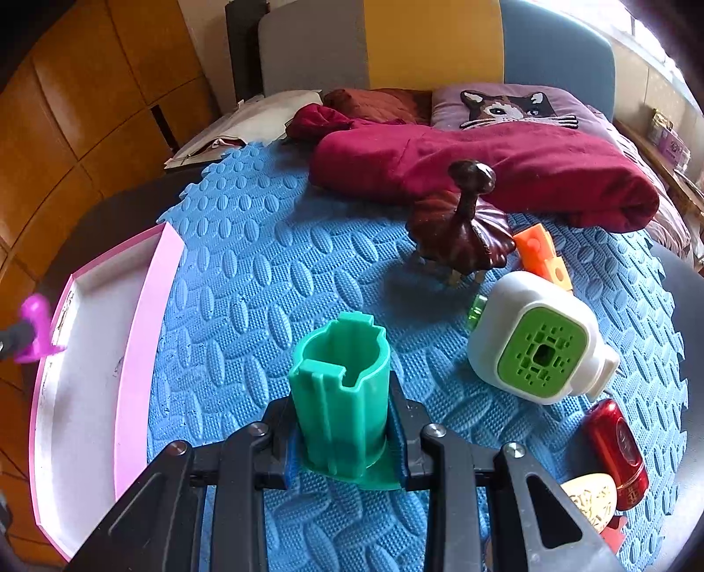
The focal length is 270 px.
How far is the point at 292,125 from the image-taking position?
0.271 m

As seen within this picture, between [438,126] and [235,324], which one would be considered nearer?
[235,324]

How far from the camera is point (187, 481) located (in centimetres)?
5.5

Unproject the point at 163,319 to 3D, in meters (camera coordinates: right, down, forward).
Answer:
(-0.141, 0.010, 0.173)

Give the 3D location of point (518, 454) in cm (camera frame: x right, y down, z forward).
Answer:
(5.3, 4.6, 6.2)

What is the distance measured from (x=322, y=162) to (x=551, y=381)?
0.195m

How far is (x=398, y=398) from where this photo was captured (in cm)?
9.5

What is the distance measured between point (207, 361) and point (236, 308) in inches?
1.56

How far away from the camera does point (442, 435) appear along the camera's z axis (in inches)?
2.93

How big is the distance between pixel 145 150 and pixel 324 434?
1250 millimetres

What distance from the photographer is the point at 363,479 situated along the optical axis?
0.280ft

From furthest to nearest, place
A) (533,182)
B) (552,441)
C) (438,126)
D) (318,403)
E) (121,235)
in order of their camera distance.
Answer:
(438,126) > (121,235) > (533,182) > (552,441) > (318,403)

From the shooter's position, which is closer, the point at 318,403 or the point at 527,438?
the point at 318,403

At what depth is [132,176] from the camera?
0.726 m

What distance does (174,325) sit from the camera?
0.168m

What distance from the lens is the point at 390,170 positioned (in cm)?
17.6

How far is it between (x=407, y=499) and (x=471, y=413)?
51 mm
